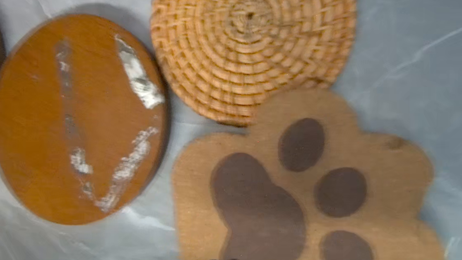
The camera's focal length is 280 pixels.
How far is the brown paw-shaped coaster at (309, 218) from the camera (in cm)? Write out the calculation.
Real span ≈ 11.3 cm
Opposite edges: (179, 243), (419, 215)
Span in the image = √((419 − 179)² + (243 − 215)²) = 242 px
Distance = focal length × real span / span in the image = 280 × 11.3 / 242 = 13.1 cm
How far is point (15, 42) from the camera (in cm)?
17.7
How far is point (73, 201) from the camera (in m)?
0.151
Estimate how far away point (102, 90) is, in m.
0.151
